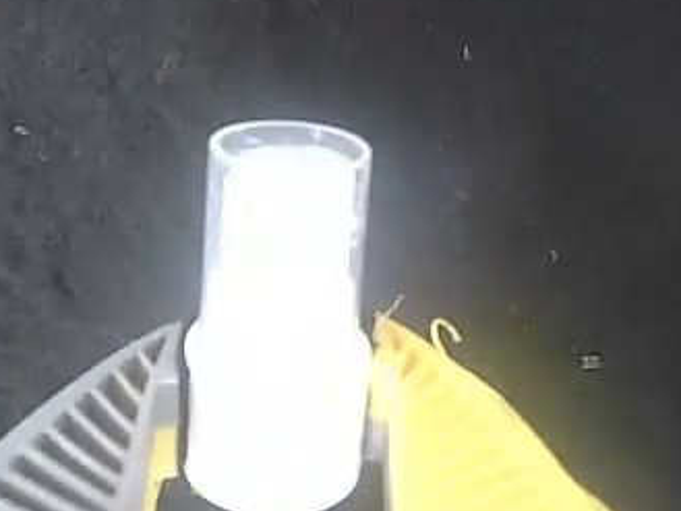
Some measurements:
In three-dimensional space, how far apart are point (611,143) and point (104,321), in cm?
9.9 centimeters
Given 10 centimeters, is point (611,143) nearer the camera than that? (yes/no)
no
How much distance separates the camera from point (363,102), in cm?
16.6 centimeters
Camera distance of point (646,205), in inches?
6.6 inches
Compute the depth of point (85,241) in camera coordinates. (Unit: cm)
17.6 centimeters
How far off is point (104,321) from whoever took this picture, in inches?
7.1 inches
